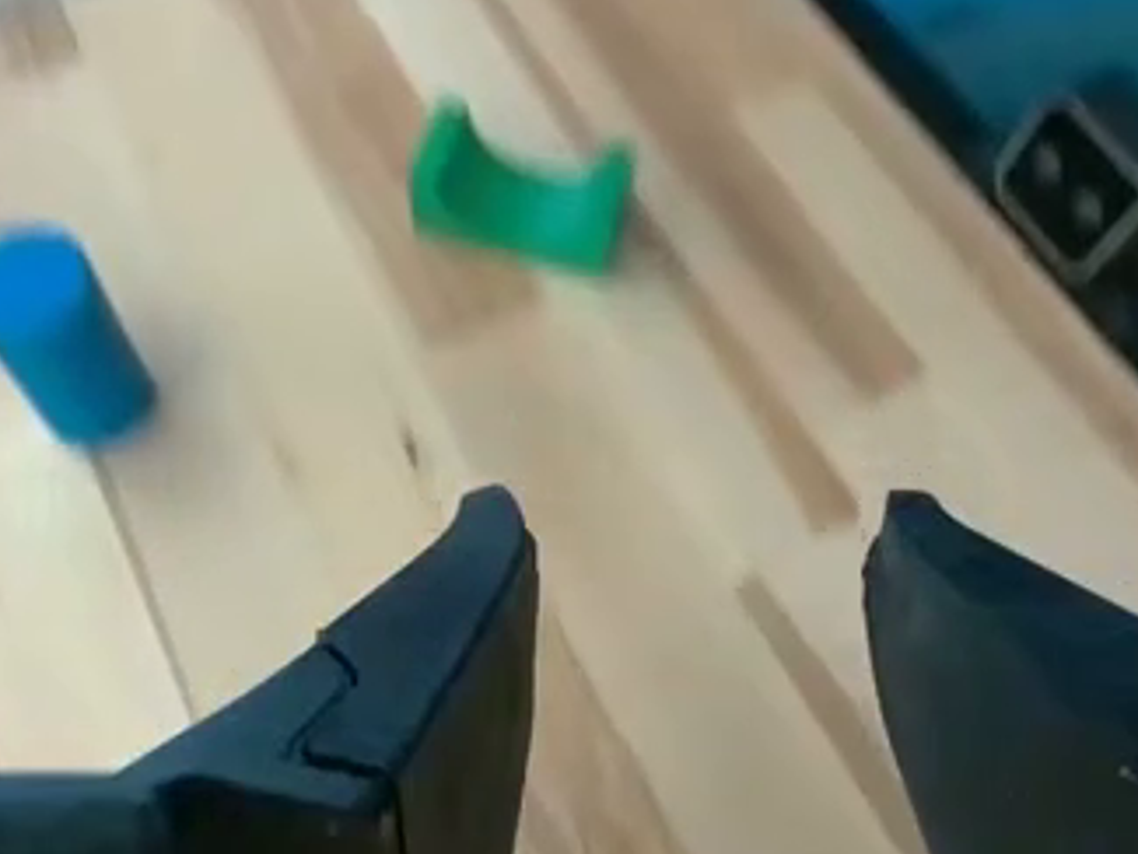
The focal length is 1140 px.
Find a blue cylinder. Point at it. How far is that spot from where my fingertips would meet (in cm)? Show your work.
Where the fingertips would meet: pixel (697, 556), depth ≈ 11.0 cm
Blue cylinder: pixel (40, 313), depth ≈ 25.3 cm
Ahead = object depth - fingertip depth = 25.3 - 11.0 = 14.3 cm
Right of the fingertips ≈ -13.4 cm
Down from the fingertips ≈ -2.9 cm
Distance = sqrt(ahead^2 + right^2 + down^2) = sqrt(14.3^2 + (-13.4)^2 + (-2.9)^2) = 19.8 cm
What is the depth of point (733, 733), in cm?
27.8
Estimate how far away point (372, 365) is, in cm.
32.0
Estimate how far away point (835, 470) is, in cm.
31.4
